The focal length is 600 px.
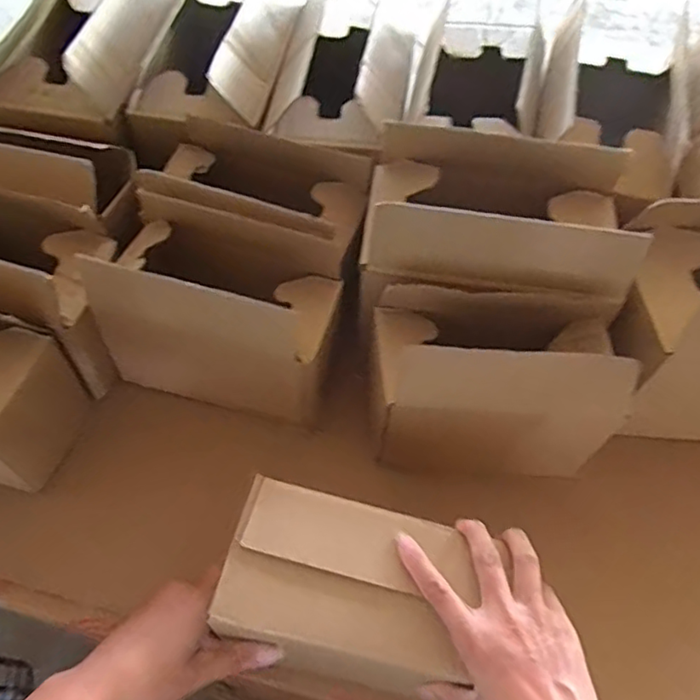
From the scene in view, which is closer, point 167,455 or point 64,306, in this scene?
point 64,306

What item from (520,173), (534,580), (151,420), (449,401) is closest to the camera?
(534,580)

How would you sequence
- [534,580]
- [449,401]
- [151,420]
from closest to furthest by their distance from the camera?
1. [534,580]
2. [449,401]
3. [151,420]

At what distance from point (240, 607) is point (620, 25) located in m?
2.777

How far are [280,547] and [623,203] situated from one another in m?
0.450

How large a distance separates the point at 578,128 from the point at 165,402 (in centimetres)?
50.4

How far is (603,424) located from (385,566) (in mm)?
226

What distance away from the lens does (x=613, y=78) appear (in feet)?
2.165

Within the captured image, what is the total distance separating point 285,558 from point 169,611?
85 millimetres

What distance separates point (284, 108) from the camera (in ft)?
1.896

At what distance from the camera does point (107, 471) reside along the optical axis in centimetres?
66.2

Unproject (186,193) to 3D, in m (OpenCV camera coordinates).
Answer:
(-0.140, -0.135, 0.517)

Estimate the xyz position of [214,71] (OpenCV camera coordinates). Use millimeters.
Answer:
(-130, -265, 573)

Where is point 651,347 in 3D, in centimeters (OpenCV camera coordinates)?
(25.2, -0.2, 50.1)

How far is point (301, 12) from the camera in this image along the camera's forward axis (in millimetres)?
679

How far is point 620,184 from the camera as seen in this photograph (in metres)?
0.574

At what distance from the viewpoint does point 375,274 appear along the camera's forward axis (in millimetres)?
536

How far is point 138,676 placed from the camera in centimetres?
37.3

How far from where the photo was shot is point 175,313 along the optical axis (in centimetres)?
53.8

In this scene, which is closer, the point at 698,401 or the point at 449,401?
the point at 449,401

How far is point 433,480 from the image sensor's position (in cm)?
59.9

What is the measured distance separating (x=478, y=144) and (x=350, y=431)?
0.963 feet

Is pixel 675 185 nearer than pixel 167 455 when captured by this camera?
Yes
